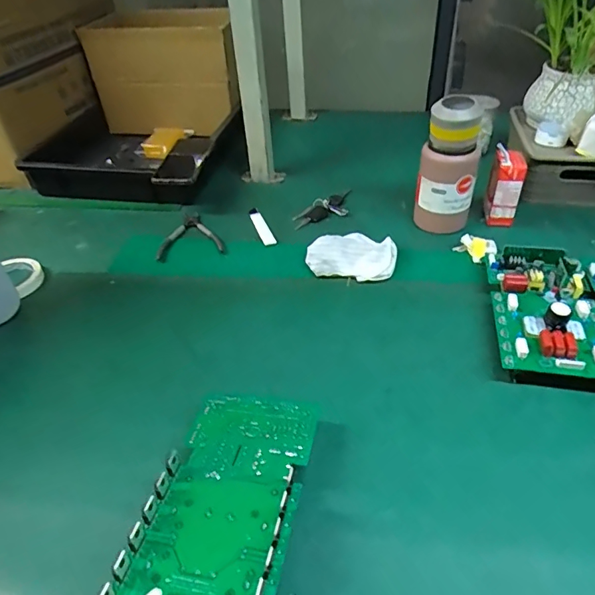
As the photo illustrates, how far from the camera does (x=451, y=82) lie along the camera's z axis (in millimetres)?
2158

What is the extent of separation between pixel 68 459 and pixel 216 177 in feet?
2.124

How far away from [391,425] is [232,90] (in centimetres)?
82.4

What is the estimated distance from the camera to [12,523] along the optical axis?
1.508 ft

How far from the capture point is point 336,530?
421 millimetres

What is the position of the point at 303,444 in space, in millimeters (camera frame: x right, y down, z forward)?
(5, 141, 449)

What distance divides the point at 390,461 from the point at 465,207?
0.457m

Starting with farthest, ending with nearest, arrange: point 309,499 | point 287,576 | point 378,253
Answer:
point 378,253
point 309,499
point 287,576

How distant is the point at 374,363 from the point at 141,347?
293 mm

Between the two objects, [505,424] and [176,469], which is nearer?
[176,469]

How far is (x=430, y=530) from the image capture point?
1.365ft

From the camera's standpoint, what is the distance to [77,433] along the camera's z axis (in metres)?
0.517

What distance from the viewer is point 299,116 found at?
117.3 cm

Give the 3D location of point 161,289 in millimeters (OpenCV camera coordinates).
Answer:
(-199, -11, 683)

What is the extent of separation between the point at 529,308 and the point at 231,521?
0.431 m

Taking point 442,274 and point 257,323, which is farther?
point 442,274

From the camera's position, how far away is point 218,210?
86.7 centimetres

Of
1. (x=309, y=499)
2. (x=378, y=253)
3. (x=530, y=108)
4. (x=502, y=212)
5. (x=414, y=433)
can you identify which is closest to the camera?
(x=309, y=499)

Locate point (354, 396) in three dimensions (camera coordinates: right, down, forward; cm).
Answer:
(6.5, 11.2, 53.0)

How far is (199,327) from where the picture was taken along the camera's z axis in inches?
24.58

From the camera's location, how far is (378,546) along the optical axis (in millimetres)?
409

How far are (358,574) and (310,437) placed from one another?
12.3 centimetres

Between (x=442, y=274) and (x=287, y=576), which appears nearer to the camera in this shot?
(x=287, y=576)
